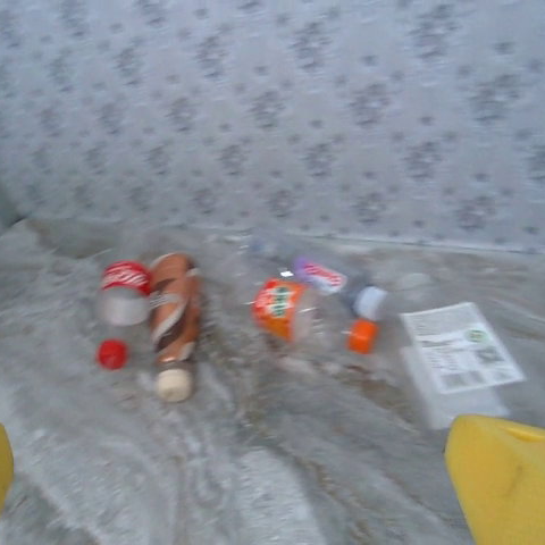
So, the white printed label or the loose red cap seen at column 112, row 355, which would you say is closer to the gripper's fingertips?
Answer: white printed label
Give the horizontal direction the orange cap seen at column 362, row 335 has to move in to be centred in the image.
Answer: left
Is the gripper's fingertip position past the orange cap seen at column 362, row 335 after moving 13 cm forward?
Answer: No
